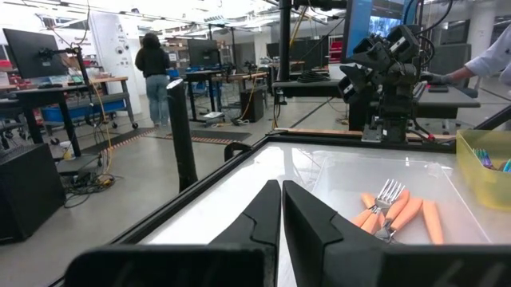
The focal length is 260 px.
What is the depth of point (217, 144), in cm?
380.9
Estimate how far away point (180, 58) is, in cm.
580.4
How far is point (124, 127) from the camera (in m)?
4.99
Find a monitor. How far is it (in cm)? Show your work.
Pixel: (36, 66)
Opposite edges: (33, 33), (38, 76)
Span in the image = √((38 - 33)² + (76 - 33)²) = 43 px
Real span ≈ 42.9 cm
Distance = focal length · real span / span in the image = 260 · 42.9 / 43 = 259.4 cm
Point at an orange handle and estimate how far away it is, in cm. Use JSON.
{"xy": [432, 218], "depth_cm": 37.5}
